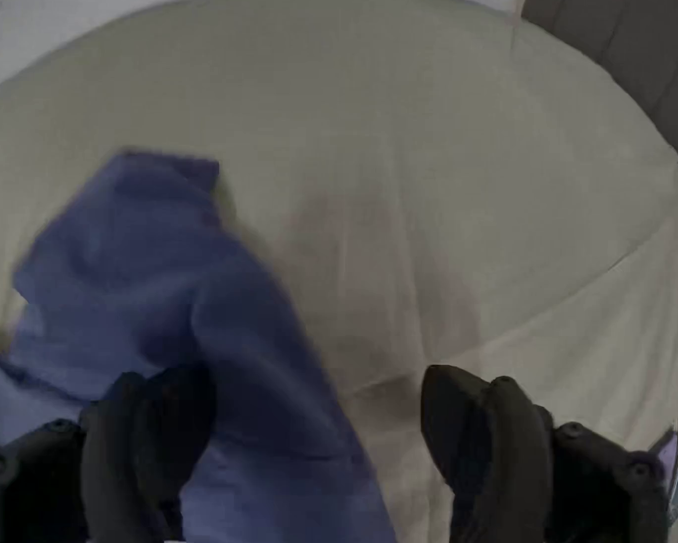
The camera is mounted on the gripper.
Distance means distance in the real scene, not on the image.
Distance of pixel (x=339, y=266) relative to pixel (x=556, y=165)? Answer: 14.6 centimetres
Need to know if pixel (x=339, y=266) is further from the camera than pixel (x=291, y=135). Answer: no
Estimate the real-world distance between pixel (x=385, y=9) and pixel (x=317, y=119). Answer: 23.6 centimetres
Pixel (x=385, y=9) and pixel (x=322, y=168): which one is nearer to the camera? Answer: pixel (x=322, y=168)
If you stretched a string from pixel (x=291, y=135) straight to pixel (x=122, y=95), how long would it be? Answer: 15.6 centimetres
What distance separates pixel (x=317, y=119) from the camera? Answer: 13.0 centimetres
